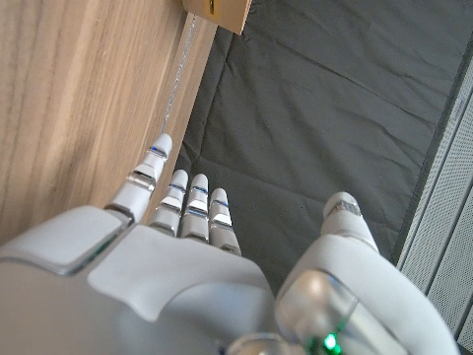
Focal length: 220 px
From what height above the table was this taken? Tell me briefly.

It's 10.6 cm up.

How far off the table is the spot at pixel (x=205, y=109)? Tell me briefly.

Its height is 3.2 cm.

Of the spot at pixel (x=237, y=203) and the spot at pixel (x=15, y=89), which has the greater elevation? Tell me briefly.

The spot at pixel (x=237, y=203) is higher.

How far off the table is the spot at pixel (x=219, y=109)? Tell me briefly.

Its height is 7.4 cm.

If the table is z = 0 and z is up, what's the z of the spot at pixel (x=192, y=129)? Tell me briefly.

Its height is 1.5 cm.

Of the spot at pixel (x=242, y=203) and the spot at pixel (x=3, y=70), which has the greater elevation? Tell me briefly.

The spot at pixel (x=242, y=203) is higher.

